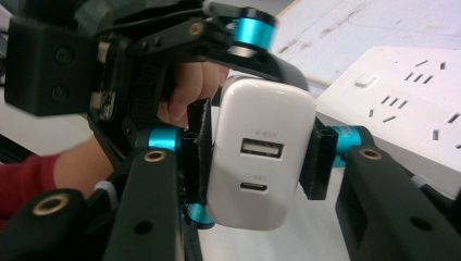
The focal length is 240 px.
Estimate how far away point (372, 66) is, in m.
0.198
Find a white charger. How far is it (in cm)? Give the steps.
Pixel: (266, 120)
Edge pixels: (248, 228), (272, 82)
Span in the image = √((272 − 248)² + (228 − 82)²) = 148 px
Actual span ≈ 6.0 cm
Distance from the camera = focal length × actual span / span in the image = 240 × 6.0 / 148 = 9.7 cm
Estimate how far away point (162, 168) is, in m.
0.070
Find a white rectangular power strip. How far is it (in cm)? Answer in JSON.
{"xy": [394, 95], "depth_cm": 16.7}
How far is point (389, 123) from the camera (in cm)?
15.5
